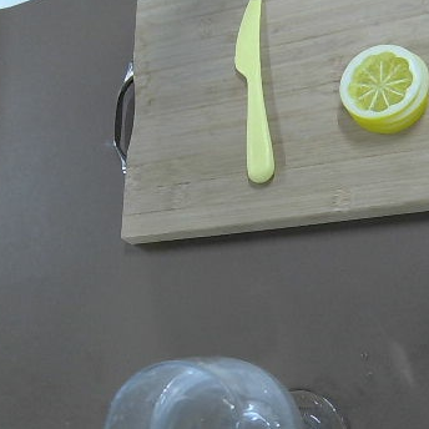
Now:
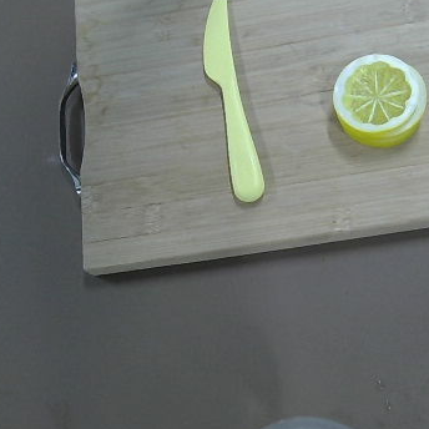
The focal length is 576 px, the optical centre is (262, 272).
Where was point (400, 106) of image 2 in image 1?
[401, 94]
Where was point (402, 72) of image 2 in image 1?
[406, 62]
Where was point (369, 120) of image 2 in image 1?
[370, 107]
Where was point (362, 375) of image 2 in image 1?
[349, 347]
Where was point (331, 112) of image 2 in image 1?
[340, 101]
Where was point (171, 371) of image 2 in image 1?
[185, 330]
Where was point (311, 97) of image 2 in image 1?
[326, 87]
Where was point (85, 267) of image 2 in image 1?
[122, 236]
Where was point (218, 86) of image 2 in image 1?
[245, 78]
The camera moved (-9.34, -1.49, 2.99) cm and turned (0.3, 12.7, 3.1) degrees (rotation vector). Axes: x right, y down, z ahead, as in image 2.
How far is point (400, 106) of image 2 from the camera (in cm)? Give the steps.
Match in image 1: (401, 94)
Lens distortion: small
Without the rotation = (401, 94) rotated by (-0.3, -12.7, -3.1) degrees = (261, 98)
Parallax in x = 261 - 400 = -139 px
Pixels from centre = 261 - 262 = -1 px
Depth = (focal length * move right - pixels from centre * move ahead) / parallax = (576 * (-9.34) - (-1) * 2.99) / (-139) = (-5379.84 - (-2.99)) / (-139) = -5376.85 / (-139) = 38.7 cm
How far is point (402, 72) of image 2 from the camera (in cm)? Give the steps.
Match in image 1: (406, 62)
Lens distortion: small
Without the rotation = (406, 62) rotated by (-0.3, -12.7, -3.1) degrees = (264, 67)
Parallax in x = 264 - 402 = -138 px
Pixels from centre = 264 - 262 = 2 px
Depth = (focal length * move right - pixels from centre * move ahead) / parallax = (576 * (-9.34) - 2 * 2.99) / (-138) = (-5379.84 - 5.98) / (-138) = -5385.82 / (-138) = 39.0 cm
